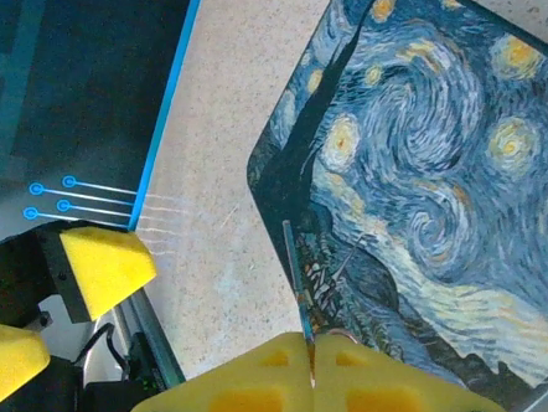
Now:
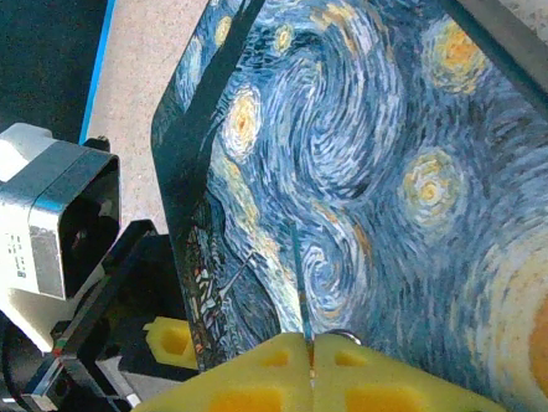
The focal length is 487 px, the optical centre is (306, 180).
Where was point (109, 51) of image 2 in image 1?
[190, 55]
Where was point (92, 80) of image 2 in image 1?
[167, 83]
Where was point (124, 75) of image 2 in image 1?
[206, 76]
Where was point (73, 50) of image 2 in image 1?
[153, 55]
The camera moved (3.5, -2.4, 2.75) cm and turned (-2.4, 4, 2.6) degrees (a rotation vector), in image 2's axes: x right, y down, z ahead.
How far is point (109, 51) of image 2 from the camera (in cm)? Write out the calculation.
Match in image 1: (190, 55)
Lens distortion: small
Corrected for the turn = (190, 55) rotated by (2.4, -4, -2.6) degrees = (146, 37)
Shift in x = 146 − 109 = 37 px
Pixels from centre = 146 − 306 = -160 px
Depth = (focal length × move right − pixels from centre × move ahead) ÷ shift = (487 × 3.5 − (-160) × 2.75) ÷ 37 = (1704.5 − (-440)) ÷ 37 = 2144.5 ÷ 37 = 58.0 cm
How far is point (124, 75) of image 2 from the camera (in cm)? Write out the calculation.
Match in image 1: (206, 76)
Lens distortion: small
Corrected for the turn = (206, 76) rotated by (2.4, -4, -2.6) degrees = (164, 58)
Shift in x = 164 − 124 = 40 px
Pixels from centre = 164 − 306 = -142 px
Depth = (focal length × move right − pixels from centre × move ahead) ÷ shift = (487 × 3.5 − (-142) × 2.75) ÷ 40 = (1704.5 − (-390.5)) ÷ 40 = 2095 ÷ 40 = 52.4 cm
